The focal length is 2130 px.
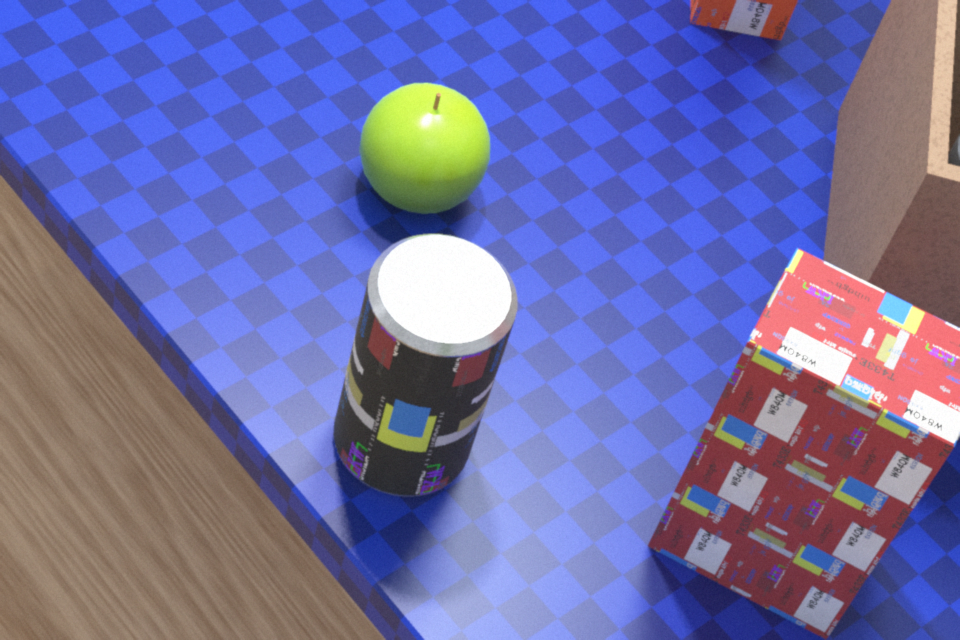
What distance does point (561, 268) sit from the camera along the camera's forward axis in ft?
3.599

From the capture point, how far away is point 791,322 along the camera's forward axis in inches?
34.81

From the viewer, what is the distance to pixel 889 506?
35.67 inches

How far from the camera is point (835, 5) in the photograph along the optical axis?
1.256m

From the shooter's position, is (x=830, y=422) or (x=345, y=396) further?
(x=345, y=396)

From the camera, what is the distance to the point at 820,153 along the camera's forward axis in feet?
3.874

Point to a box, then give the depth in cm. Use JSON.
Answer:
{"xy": [817, 445], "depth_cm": 89.9}

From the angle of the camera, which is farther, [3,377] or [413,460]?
[3,377]

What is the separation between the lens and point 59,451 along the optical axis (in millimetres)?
1755

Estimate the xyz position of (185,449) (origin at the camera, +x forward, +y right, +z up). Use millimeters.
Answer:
(1779, -246, -108)

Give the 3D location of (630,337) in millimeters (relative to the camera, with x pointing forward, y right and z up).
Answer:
(1079, 76, -9)

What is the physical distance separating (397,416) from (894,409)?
21.9cm

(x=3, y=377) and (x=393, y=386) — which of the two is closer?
(x=393, y=386)

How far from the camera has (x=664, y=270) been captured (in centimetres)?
110.9

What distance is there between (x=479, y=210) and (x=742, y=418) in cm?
25.1

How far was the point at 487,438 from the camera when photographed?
3.364ft

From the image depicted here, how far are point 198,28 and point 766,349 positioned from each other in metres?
0.422

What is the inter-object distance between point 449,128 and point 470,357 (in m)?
0.188
